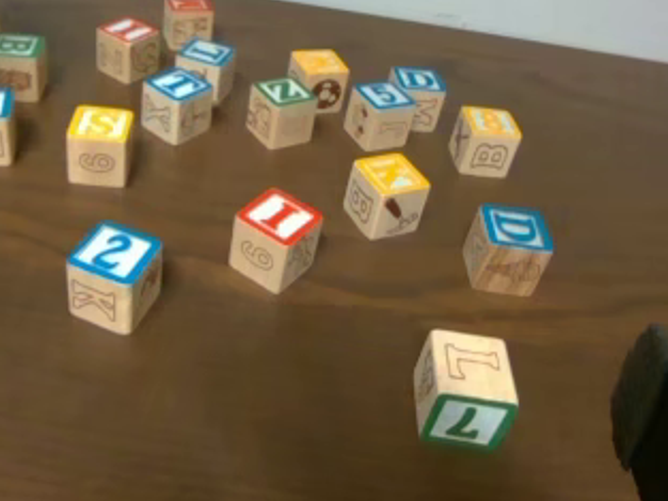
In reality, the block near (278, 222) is 4.3 centimetres wide.
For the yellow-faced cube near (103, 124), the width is 3.2 centimetres.
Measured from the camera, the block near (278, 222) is 31.2 centimetres away.
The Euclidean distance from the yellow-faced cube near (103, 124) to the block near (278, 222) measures 10.9 centimetres.
